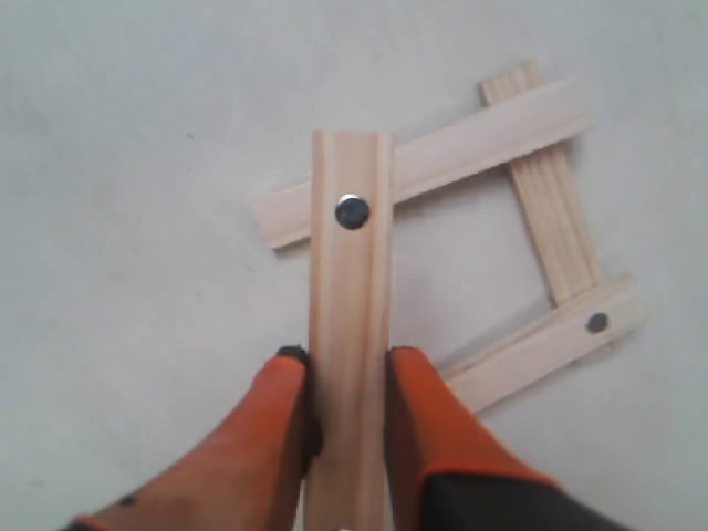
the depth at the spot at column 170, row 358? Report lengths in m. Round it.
0.20m.
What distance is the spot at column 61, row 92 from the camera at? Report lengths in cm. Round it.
17cm.
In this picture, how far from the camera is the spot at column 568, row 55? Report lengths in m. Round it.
0.19m.
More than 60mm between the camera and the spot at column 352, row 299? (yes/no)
Yes.
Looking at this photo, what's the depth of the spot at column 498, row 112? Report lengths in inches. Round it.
7in.
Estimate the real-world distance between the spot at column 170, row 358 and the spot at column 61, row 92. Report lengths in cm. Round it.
10cm.
